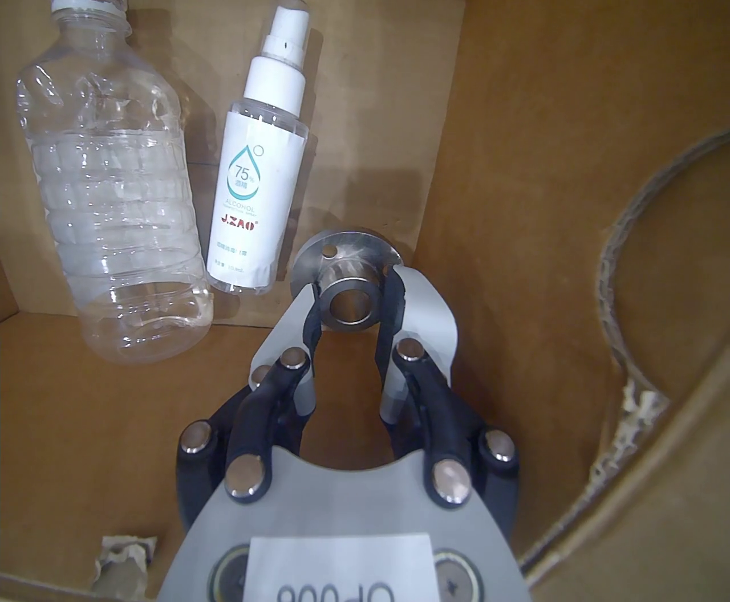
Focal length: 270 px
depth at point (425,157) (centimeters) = 16.4
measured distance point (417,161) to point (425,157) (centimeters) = 0.5
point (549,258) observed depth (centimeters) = 7.6
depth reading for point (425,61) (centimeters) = 14.3
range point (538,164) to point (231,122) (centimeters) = 12.7
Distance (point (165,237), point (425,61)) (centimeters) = 16.7
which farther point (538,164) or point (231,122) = point (231,122)
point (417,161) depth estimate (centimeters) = 16.5
